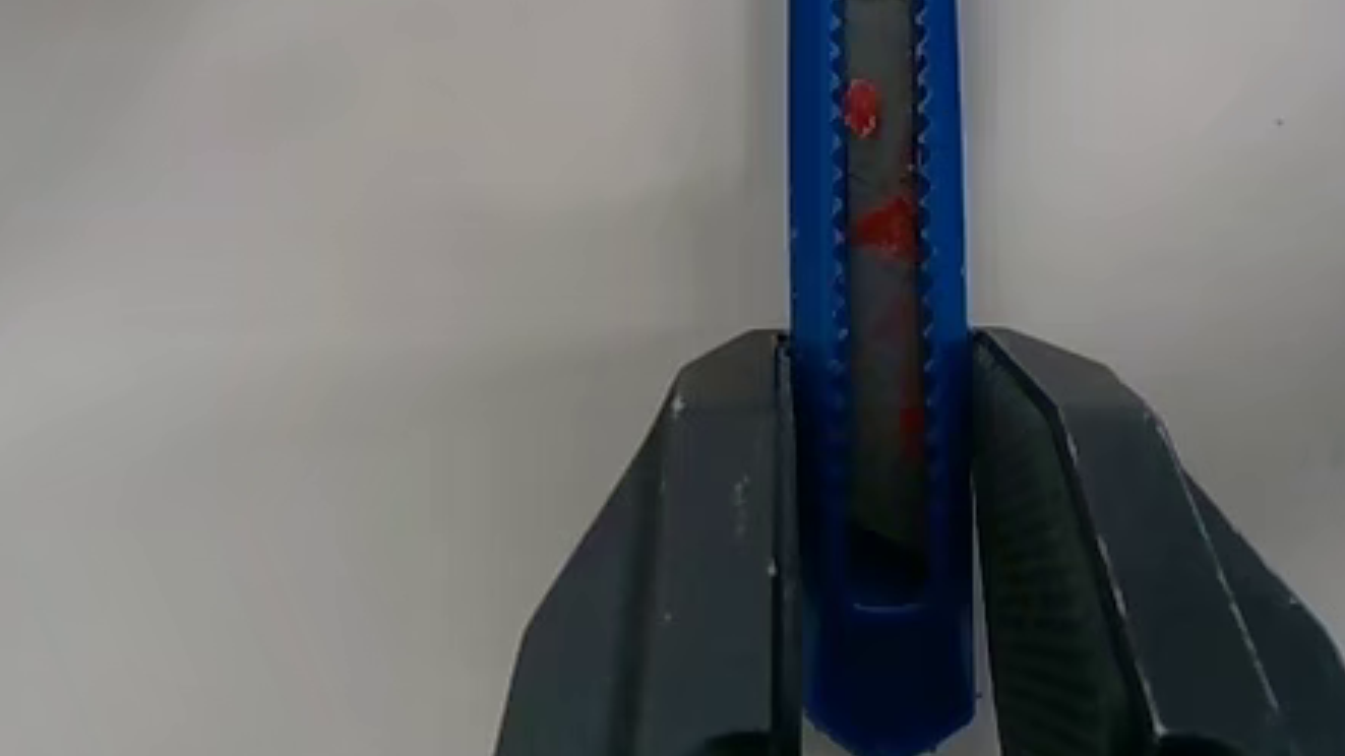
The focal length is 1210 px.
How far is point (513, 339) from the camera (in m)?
0.109
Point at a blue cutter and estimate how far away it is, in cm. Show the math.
Location: (879, 166)
Edges: (791, 163), (962, 161)
Apparent size = sqrt((962 - 791)**2 + (163 - 161)**2) = 171 px
Physical size ~ 1.5 cm
Depth = focal length * physical size / apparent size = 1210 * 1.5 / 171 = 10.6 cm
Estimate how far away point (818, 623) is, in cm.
9.2
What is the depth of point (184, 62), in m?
0.121
